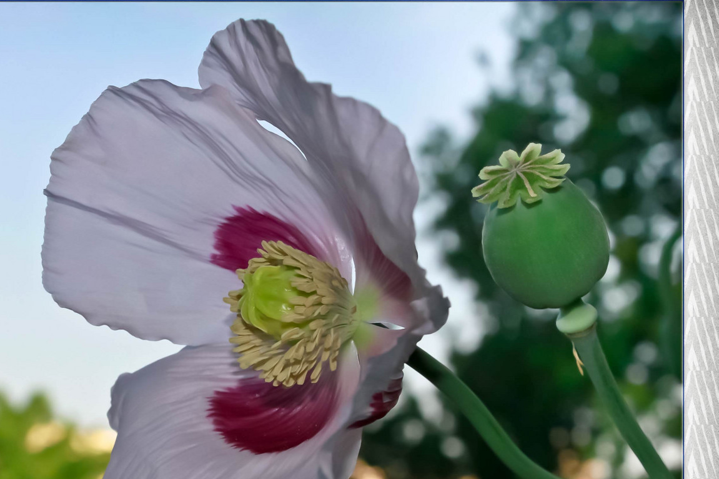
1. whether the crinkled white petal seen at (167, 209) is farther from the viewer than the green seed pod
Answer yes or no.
yes
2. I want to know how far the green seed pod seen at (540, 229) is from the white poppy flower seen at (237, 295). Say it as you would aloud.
eight centimetres
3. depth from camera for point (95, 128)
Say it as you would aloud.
twenty-six centimetres
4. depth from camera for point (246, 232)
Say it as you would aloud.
twenty-seven centimetres
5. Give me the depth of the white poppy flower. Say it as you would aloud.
twenty-six centimetres
